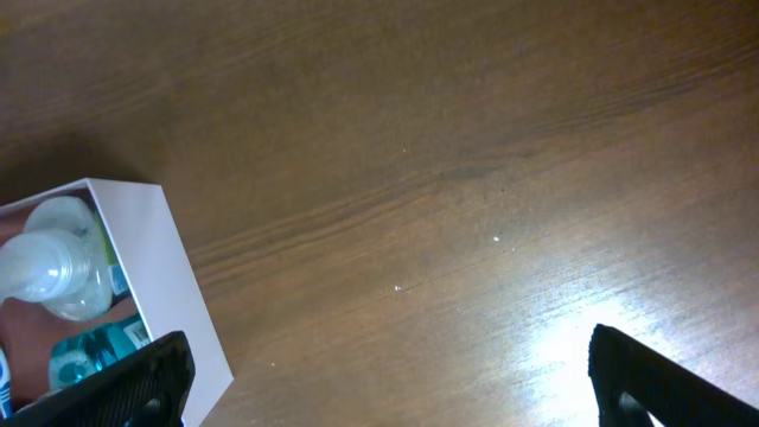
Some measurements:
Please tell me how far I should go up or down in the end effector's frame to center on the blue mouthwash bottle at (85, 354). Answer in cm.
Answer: Down by 10.6 centimeters
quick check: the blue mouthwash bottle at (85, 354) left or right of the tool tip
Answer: Left
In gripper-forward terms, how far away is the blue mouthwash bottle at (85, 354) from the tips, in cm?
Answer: 10.4 centimeters
